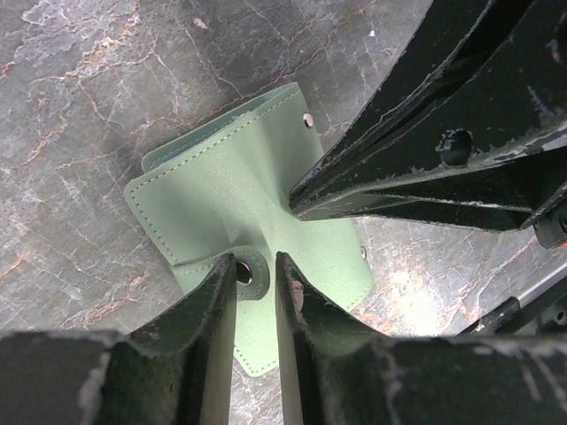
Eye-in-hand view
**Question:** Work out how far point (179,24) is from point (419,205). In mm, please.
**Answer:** 113 mm.

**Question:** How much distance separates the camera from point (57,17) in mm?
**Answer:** 127 mm.

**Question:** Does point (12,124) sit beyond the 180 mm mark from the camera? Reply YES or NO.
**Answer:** NO.

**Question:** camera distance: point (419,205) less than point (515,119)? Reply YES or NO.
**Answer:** NO.

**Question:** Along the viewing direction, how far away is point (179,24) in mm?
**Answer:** 144 mm.

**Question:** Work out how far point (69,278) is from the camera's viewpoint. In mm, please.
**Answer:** 150 mm.

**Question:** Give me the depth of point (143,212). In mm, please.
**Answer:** 138 mm.

